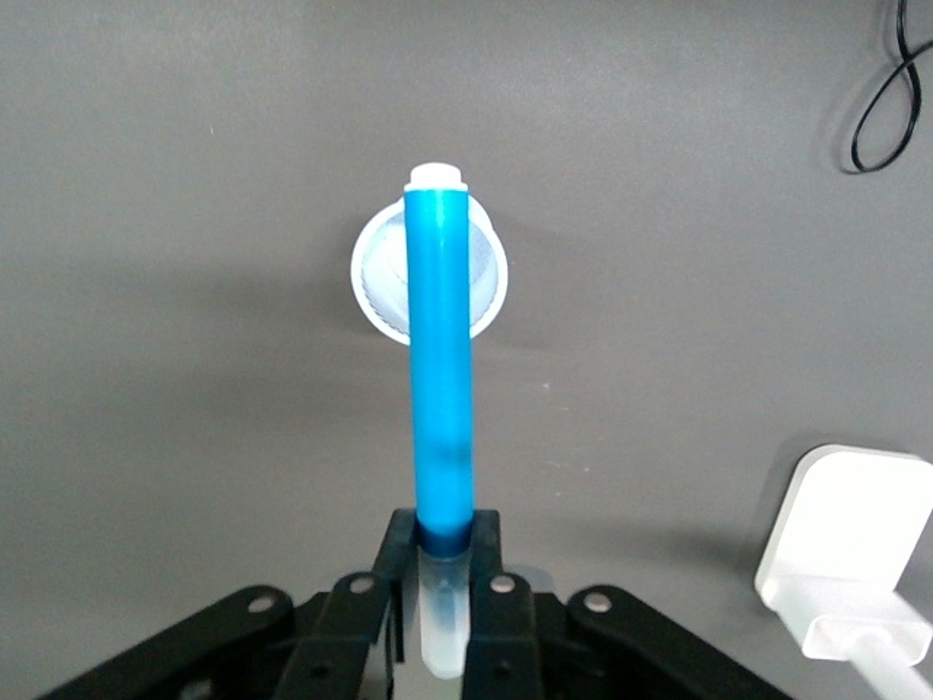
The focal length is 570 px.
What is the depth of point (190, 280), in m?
0.43
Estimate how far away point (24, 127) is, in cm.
39.4
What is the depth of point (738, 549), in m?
0.51
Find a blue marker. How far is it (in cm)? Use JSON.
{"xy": [435, 196], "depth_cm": 12.6}
